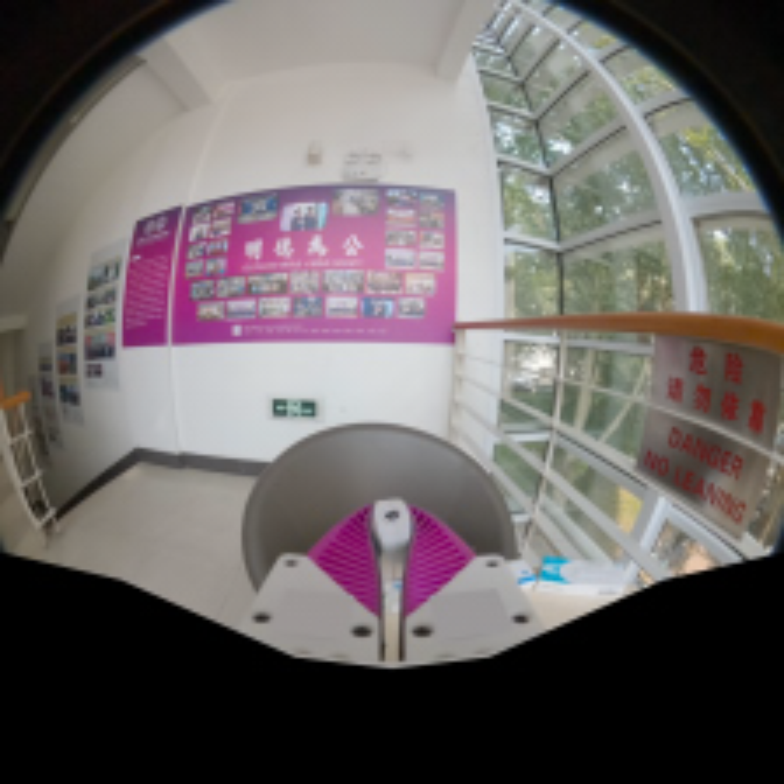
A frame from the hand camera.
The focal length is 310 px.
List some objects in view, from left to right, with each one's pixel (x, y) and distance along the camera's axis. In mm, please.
- green exit sign: [281, 407]; 2163 mm
- purple photo poster: [309, 264]; 1973 mm
- gray round bin: [334, 474]; 951 mm

